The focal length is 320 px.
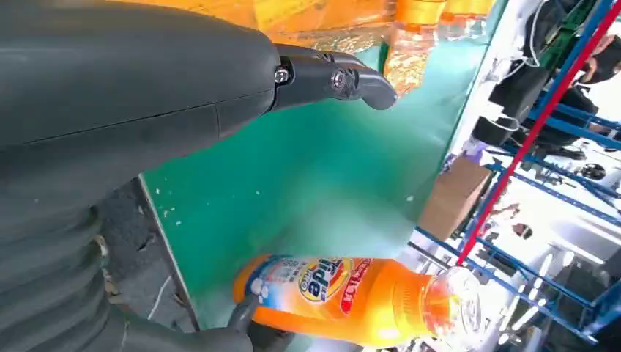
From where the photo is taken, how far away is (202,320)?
415mm

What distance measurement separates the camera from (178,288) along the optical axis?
0.357 meters

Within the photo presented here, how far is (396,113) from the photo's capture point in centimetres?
55.2

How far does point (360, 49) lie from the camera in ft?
1.256

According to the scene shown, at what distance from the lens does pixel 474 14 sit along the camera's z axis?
16.52 inches
